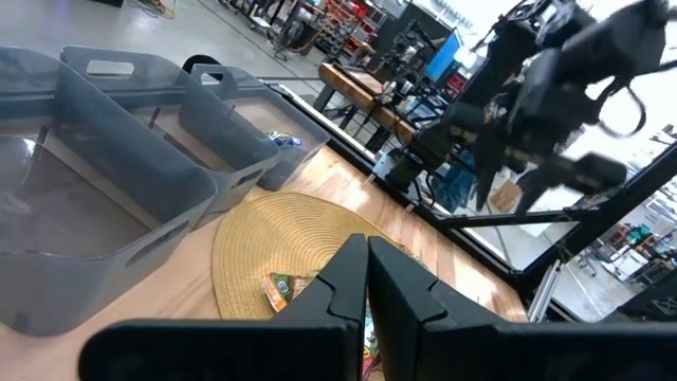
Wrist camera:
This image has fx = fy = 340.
[request] what is distance between the bins at pixel (126,159) and the mat at pixel (275,255)
(A) 17.6 cm
(B) 27.4 cm
[reply] (A)
[request] Is the bins at pixel (126,159) located more distant from the camera compared to the mat at pixel (275,255)?
(A) No
(B) Yes
[reply] (A)
[request] How far off is pixel (597,62) from whoever took this picture?
(A) 105.1 cm
(B) 59.1 cm
(C) 33.3 cm
[reply] (C)
[request] Relative to the camera, is pixel (527,218) nearer than pixel (188,145)?
(A) Yes
(B) No
[reply] (B)
